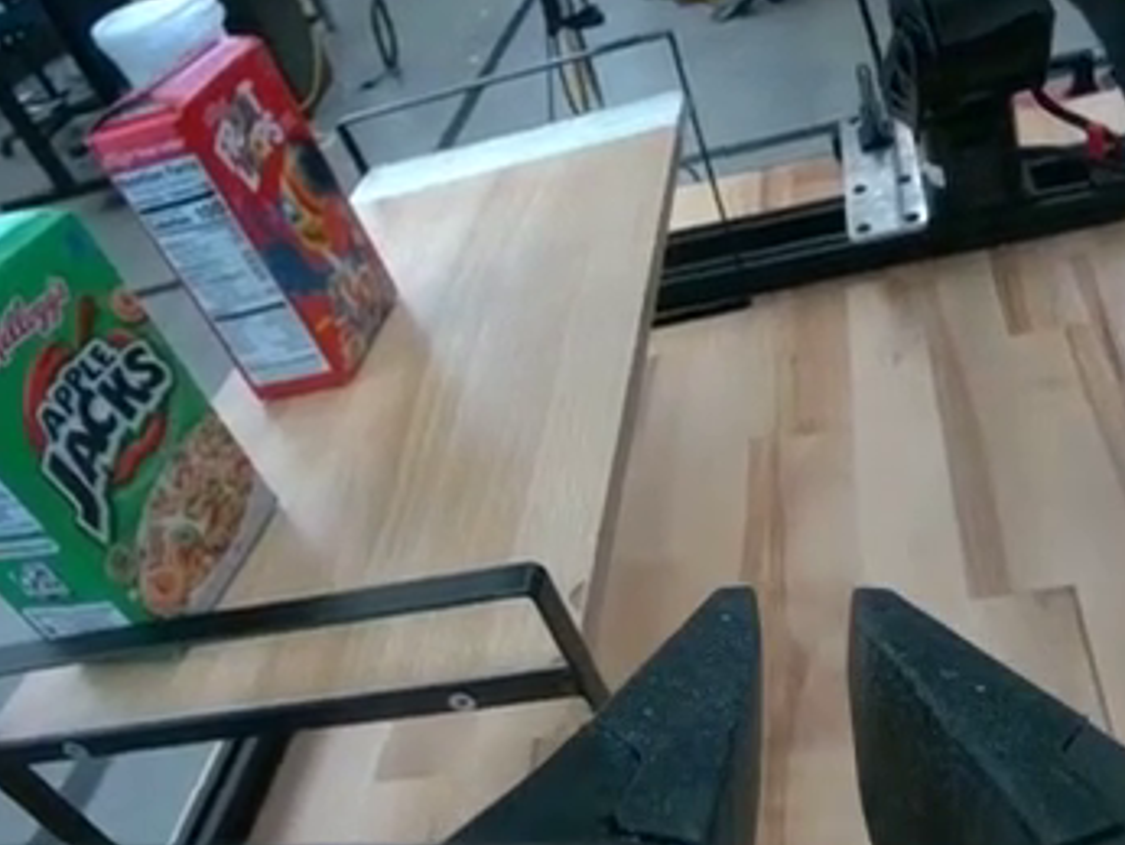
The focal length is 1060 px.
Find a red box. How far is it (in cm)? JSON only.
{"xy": [203, 147], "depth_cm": 36.9}
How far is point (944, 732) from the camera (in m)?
0.07
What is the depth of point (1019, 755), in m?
0.07
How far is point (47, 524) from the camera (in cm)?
28.4
